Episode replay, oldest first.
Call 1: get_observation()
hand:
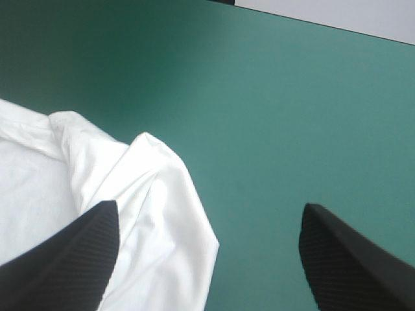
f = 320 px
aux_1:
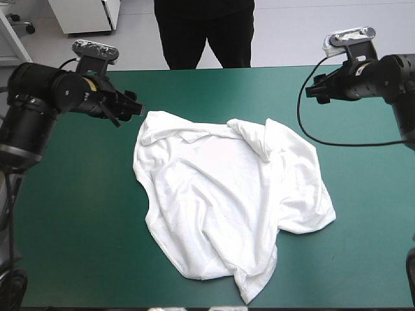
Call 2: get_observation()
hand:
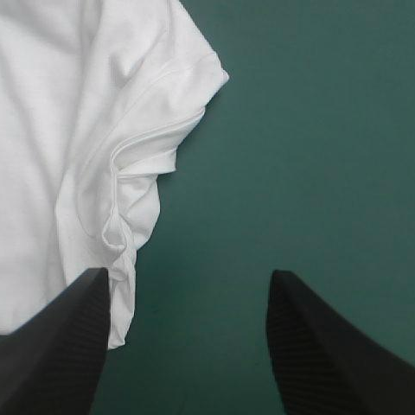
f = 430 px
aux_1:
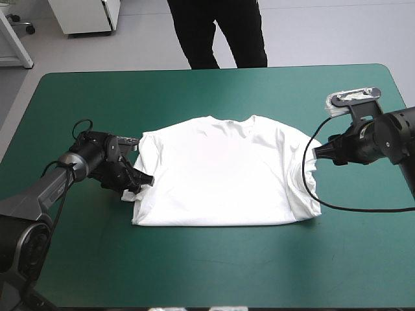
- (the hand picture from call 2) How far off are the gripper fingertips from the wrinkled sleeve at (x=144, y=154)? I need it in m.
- Approx. 0.197 meters.
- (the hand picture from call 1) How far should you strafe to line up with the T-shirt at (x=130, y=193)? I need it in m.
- Left: 0.092 meters.
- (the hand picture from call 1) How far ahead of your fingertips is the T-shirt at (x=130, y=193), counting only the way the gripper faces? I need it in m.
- Approx. 0.226 meters.
